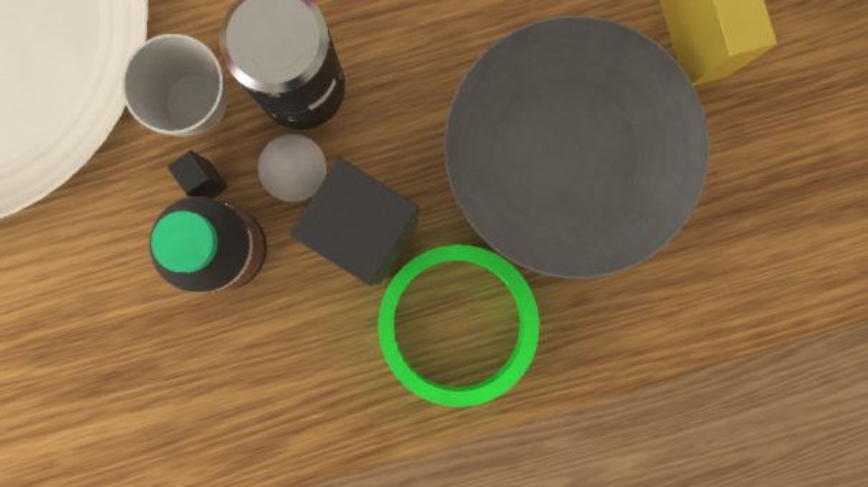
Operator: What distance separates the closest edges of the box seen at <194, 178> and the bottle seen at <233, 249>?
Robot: 0.5 centimetres
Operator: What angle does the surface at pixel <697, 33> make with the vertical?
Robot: 0 deg
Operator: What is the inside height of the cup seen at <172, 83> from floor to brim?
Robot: 6.2 centimetres
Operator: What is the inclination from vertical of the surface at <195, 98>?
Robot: 90 deg
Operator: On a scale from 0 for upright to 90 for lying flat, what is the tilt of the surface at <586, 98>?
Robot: 90 deg
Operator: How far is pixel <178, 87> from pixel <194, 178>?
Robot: 8.2 centimetres
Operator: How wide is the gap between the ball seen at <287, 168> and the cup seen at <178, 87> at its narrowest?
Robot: 3.1 centimetres
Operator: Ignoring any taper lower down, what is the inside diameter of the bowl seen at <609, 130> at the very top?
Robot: 14.8 centimetres
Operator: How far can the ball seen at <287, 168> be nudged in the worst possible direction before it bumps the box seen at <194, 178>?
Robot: 2.2 centimetres
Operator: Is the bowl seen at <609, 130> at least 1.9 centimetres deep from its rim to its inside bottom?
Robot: yes
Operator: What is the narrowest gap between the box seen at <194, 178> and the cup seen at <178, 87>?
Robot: 0.9 centimetres
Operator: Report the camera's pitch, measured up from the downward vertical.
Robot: 2 deg
